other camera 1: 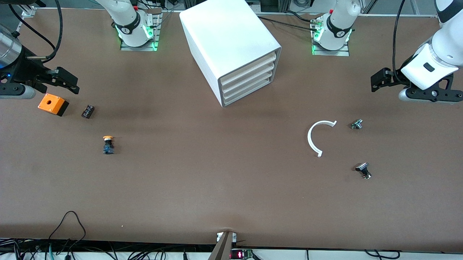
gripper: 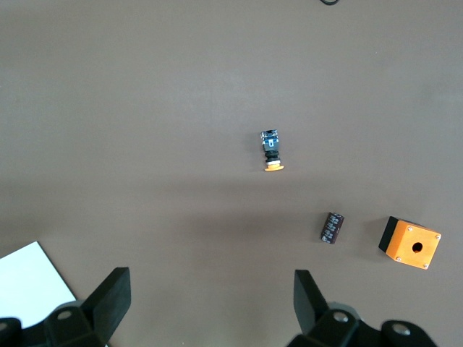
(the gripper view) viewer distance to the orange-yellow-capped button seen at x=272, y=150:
55 cm
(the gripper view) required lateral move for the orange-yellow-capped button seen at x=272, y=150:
right
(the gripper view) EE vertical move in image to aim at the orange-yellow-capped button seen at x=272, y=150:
up
